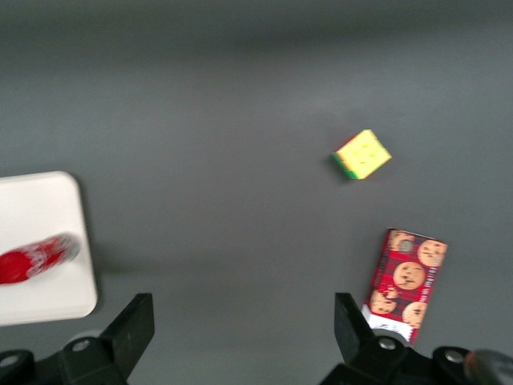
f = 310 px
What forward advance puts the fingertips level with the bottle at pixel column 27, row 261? 282 mm
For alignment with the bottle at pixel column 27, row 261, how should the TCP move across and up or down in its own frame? 332 mm left and 84 mm down
